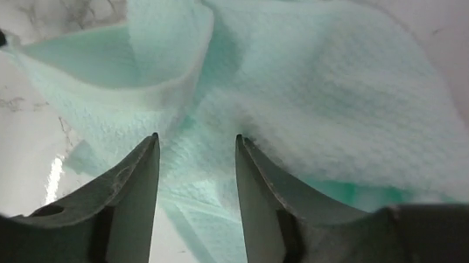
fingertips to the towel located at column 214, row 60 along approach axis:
4.9 cm
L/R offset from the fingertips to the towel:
1.0 cm right
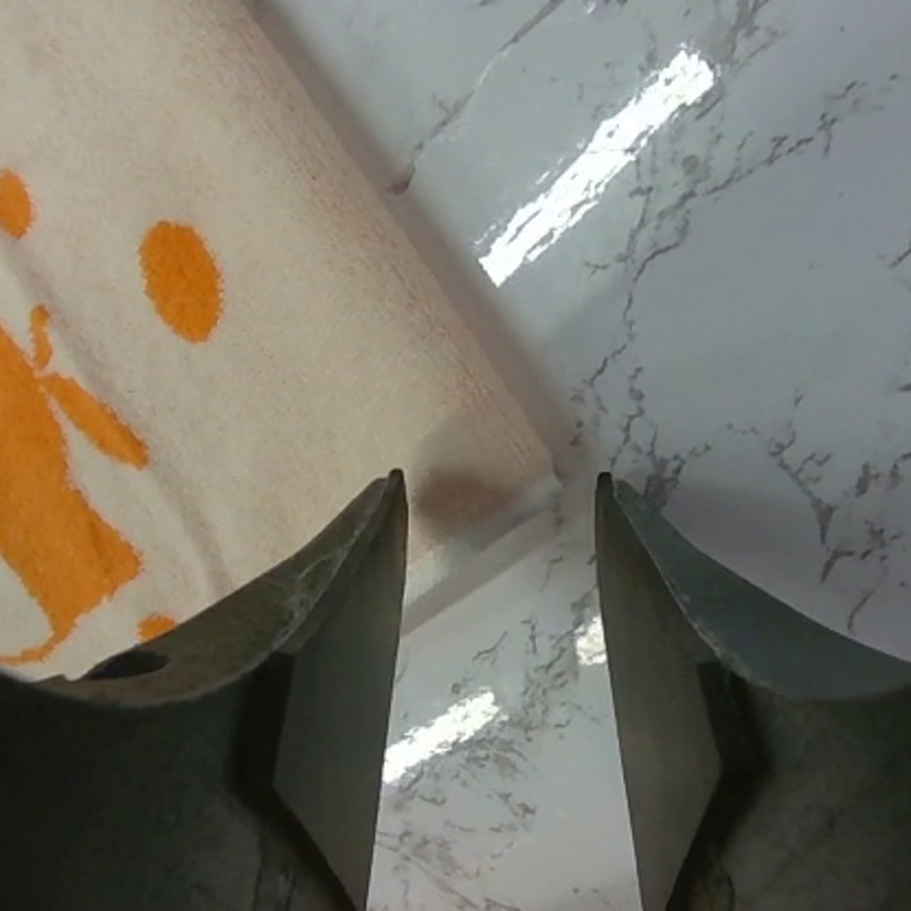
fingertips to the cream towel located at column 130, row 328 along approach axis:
6.1 cm
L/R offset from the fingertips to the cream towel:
8.7 cm left
